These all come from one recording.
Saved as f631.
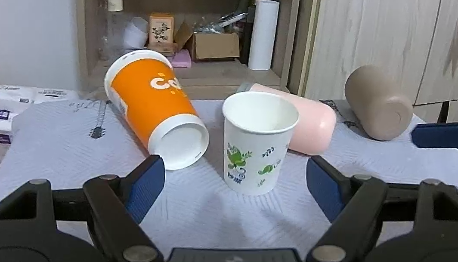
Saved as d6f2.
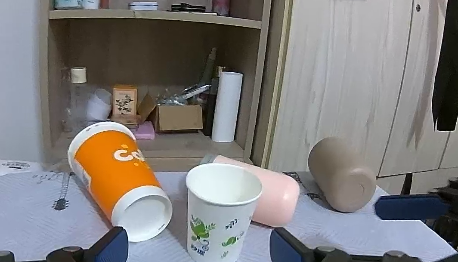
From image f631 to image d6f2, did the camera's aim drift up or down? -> Up
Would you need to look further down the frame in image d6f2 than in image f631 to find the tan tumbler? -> Yes
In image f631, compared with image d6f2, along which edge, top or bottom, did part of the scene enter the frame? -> Bottom
